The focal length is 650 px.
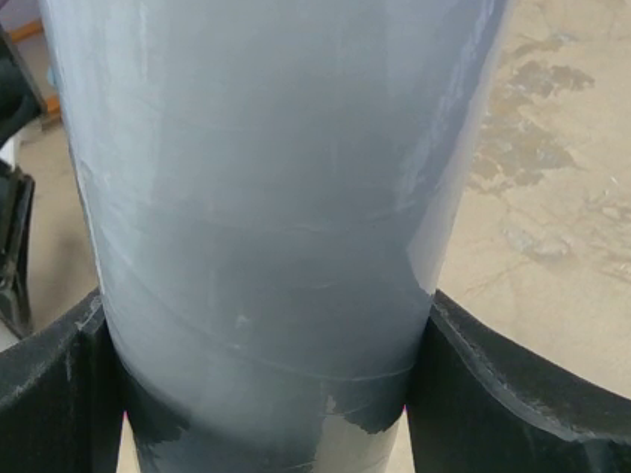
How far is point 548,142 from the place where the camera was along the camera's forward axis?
0.498m

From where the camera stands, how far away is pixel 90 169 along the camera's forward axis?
8.2 centimetres

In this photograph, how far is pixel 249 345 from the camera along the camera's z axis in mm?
91

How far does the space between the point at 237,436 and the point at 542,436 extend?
51 mm

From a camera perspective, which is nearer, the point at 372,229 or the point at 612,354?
the point at 372,229

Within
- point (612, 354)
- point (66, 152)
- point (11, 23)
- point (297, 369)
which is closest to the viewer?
point (297, 369)

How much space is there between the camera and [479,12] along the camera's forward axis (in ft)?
0.235

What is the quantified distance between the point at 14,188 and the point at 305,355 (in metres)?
0.409

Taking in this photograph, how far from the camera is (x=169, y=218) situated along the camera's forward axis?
0.260 feet

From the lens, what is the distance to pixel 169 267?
8.5 cm

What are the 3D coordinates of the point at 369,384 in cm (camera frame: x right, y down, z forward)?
(0.8, 2.4, 10.6)

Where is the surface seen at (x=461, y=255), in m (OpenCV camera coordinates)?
(0.100, 0.013, 0.458)

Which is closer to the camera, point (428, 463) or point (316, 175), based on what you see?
point (316, 175)

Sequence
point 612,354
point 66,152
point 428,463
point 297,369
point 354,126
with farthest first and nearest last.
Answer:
point 66,152 > point 612,354 > point 428,463 > point 297,369 > point 354,126

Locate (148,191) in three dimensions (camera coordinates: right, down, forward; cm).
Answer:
(-2.0, -0.5, 7.8)

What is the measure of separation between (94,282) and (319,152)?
48.3 cm

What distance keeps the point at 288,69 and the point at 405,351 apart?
0.190 feet

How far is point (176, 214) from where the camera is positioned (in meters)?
0.079

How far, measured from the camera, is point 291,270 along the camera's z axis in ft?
0.274

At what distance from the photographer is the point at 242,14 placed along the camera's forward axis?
62 millimetres

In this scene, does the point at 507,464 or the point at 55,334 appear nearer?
the point at 507,464

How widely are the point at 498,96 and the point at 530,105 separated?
0.027 meters

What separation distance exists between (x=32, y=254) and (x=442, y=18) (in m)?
0.551
